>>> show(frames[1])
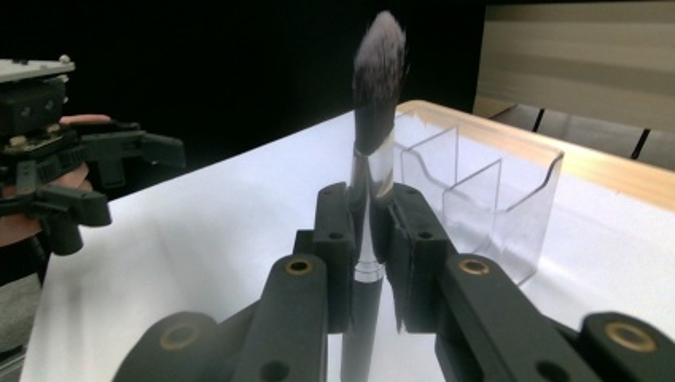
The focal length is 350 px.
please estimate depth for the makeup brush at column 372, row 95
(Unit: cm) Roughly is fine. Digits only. 8
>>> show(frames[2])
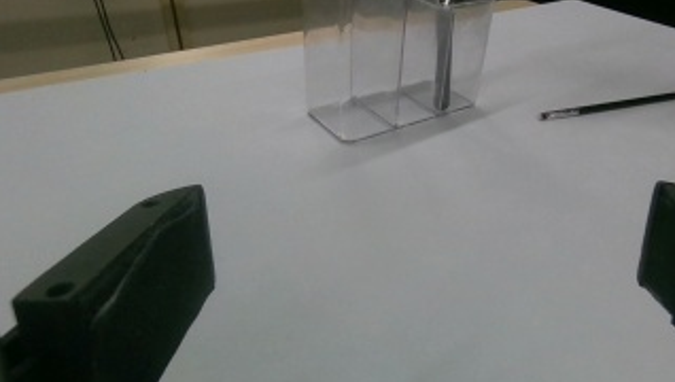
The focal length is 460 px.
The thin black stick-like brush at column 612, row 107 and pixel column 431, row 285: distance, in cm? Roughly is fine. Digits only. 26
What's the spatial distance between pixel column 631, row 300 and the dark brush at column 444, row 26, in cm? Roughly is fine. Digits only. 20
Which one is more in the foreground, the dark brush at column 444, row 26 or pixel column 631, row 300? pixel column 631, row 300
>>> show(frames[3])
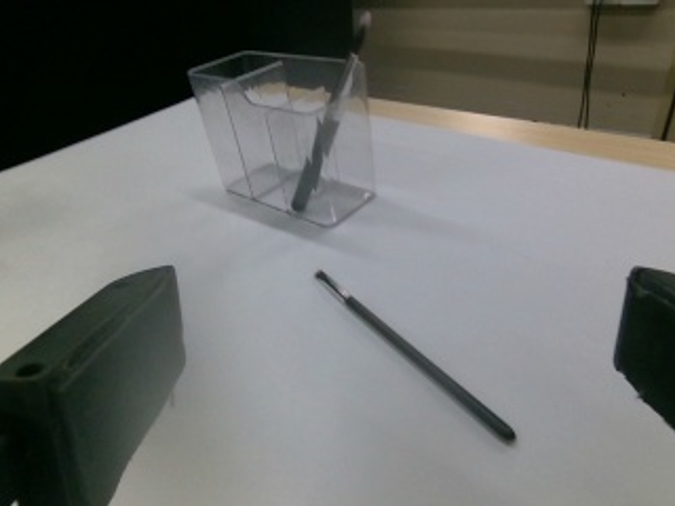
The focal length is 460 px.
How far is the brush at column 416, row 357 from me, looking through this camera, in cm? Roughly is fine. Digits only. 22
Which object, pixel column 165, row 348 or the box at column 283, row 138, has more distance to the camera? box at column 283, row 138
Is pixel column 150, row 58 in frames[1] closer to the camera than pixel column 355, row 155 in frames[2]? no
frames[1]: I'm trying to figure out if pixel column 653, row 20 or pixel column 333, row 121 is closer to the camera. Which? pixel column 333, row 121
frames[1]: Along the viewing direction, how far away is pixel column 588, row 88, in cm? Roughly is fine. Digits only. 127
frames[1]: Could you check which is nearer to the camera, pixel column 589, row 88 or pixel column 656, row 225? pixel column 656, row 225
